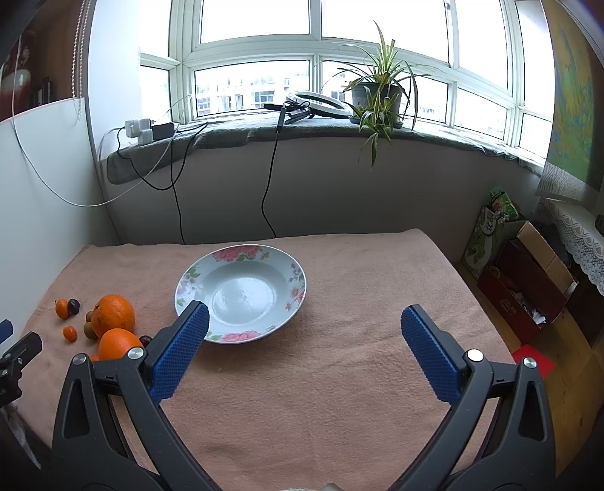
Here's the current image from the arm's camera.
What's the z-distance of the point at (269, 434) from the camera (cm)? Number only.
16
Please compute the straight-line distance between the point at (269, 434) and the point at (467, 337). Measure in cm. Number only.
26
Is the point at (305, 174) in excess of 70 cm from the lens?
no
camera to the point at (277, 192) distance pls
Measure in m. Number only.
0.52
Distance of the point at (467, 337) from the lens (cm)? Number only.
23
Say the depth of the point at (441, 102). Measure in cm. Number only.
110
